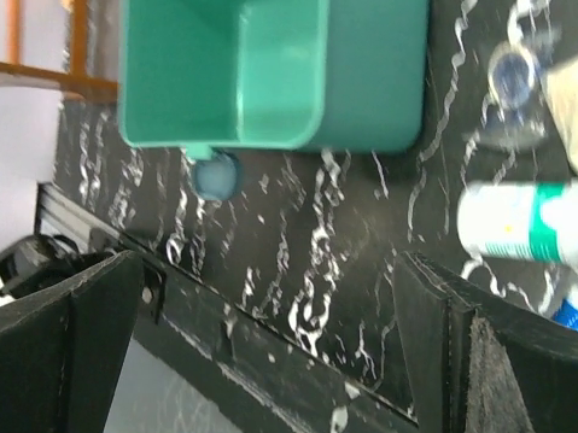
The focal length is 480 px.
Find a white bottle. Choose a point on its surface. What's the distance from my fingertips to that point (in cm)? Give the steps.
Where the fingertips would meet: at (267, 258), depth ≈ 14.9 cm
White bottle: at (564, 223), depth ≈ 24.6 cm
Forward = object depth − fingertip depth = 24.6 − 14.9 = 9.7 cm
Right of the fingertips ≈ 14.9 cm
Down from the fingertips ≈ -0.7 cm
Distance = √(forward² + right² + down²) = √(9.7² + 14.9² + (-0.7)²) = 17.8 cm
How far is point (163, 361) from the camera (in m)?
0.585
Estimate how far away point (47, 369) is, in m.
0.086
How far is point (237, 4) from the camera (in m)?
0.455
